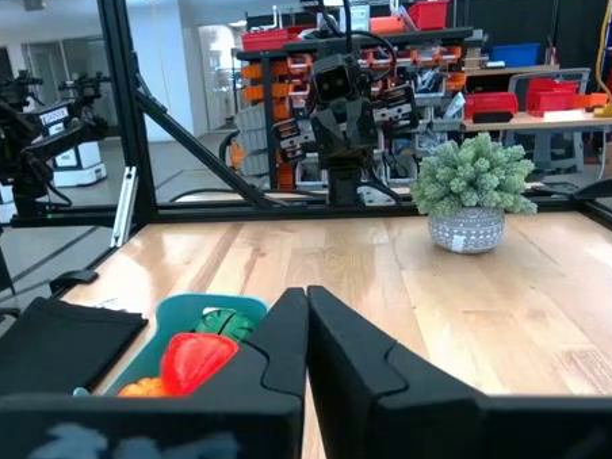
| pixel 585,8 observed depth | 12 feet |
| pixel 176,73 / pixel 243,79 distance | 8 feet |
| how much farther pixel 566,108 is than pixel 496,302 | 6 feet |
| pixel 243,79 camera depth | 9 feet |
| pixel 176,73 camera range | 15 feet |
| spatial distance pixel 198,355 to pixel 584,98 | 8 feet |
